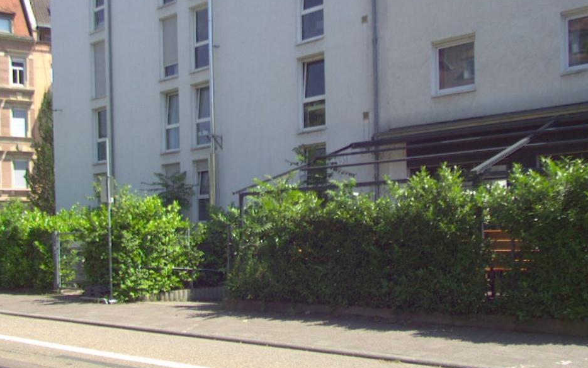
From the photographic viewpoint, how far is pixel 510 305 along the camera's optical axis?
1009 centimetres

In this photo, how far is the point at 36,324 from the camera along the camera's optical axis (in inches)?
501

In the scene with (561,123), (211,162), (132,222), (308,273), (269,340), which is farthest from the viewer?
(211,162)

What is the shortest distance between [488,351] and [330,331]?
2.76 metres

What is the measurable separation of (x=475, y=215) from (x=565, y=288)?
1.71 metres

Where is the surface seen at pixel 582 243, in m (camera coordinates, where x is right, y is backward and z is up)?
(4.06, -9.31, -0.84)

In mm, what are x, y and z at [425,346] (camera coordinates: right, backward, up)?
(1899, -9187, -2304)

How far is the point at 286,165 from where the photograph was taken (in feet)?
65.8

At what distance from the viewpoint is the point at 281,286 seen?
41.3ft

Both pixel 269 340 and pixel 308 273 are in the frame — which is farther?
pixel 308 273

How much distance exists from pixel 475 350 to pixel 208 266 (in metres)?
10.5

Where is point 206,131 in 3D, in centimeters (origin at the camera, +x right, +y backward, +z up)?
(-321, -2286, 186)

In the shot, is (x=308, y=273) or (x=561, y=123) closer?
(x=308, y=273)

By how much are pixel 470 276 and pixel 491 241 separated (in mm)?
748

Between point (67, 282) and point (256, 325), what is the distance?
28.0 feet

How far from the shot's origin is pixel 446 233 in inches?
407

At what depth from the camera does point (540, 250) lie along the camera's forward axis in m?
9.77

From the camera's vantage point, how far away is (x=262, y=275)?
1327cm

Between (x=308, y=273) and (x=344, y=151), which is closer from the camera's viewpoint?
(x=308, y=273)

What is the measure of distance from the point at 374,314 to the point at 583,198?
395cm

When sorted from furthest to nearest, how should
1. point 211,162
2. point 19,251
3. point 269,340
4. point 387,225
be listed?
point 211,162 > point 19,251 > point 387,225 > point 269,340

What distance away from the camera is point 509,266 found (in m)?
10.4

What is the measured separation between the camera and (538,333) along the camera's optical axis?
387 inches
